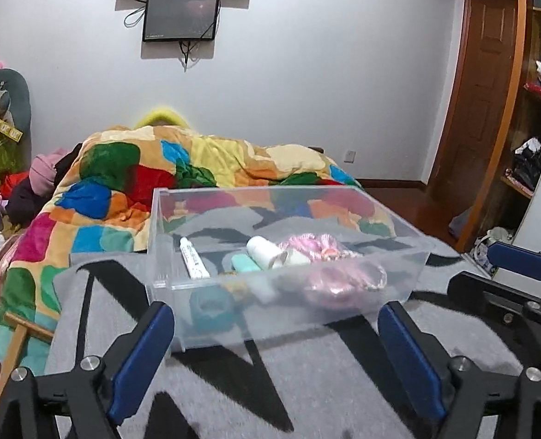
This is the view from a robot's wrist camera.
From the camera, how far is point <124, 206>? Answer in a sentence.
From the look of it, point <124, 206> is 60cm from the camera.
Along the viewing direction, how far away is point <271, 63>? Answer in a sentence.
Relative to the camera, point <271, 63> sits at a depth of 153cm.
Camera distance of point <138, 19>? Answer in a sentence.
The depth of point <138, 19> is 116cm.
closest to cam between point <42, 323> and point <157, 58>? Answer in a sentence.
Of point <42, 323> and point <157, 58>, the shallower in depth is point <42, 323>.
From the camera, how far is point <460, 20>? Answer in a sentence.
The z-distance from the camera to point <460, 20> is 151cm.
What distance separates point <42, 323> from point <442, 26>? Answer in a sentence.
In the real scene, point <42, 323> and point <442, 26> are separated by 281cm, point to point.
